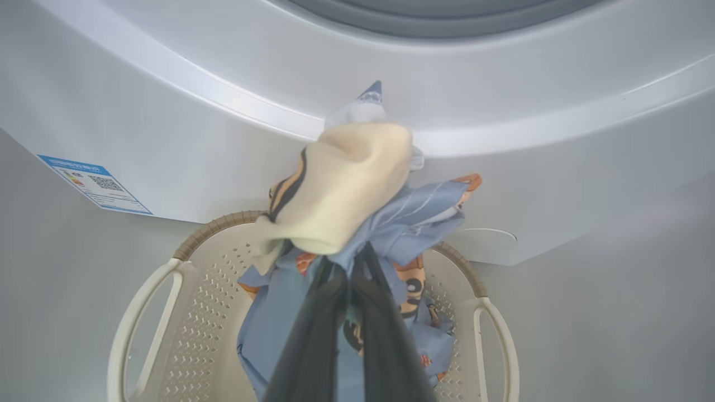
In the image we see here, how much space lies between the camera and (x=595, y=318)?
1.352 feet

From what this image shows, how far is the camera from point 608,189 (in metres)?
0.210

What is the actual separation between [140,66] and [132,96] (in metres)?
0.027

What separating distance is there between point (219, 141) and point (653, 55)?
278 mm

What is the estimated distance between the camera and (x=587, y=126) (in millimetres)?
167

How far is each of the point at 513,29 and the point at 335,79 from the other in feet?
0.341

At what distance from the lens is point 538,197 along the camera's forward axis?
229 millimetres

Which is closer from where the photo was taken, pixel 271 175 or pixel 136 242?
pixel 271 175

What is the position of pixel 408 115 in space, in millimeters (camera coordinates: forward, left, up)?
(193, -37, 54)

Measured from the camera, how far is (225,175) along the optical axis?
24.0 centimetres

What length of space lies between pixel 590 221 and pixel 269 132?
0.291m

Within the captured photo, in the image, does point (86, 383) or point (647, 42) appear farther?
point (86, 383)

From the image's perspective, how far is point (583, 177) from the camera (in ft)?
0.663

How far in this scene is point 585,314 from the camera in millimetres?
412

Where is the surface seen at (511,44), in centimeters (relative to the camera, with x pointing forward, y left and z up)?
(14.9, -8.7, 8.3)

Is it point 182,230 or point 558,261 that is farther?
point 558,261

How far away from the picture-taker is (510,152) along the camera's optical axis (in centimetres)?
18.8
